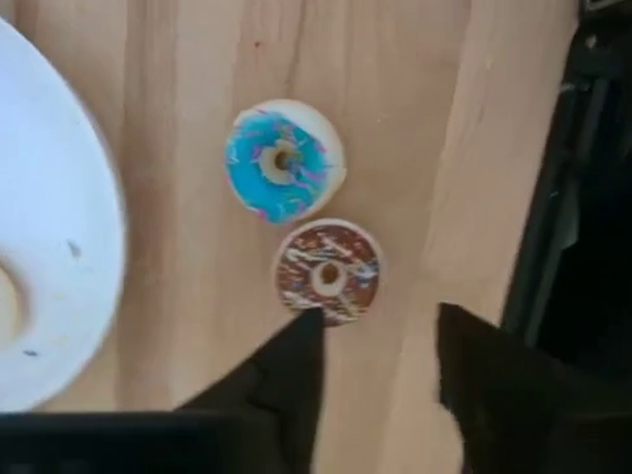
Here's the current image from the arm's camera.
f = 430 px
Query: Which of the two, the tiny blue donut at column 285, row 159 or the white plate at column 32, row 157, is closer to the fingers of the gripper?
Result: The tiny blue donut
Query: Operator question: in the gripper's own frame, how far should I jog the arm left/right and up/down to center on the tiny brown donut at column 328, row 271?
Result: Left 1 cm, then down 2 cm
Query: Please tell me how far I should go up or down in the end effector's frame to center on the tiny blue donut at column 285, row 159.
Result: Up 3 cm
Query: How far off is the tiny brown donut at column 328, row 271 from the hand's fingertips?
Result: About 8 cm
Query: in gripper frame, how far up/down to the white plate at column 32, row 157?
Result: Up 3 cm
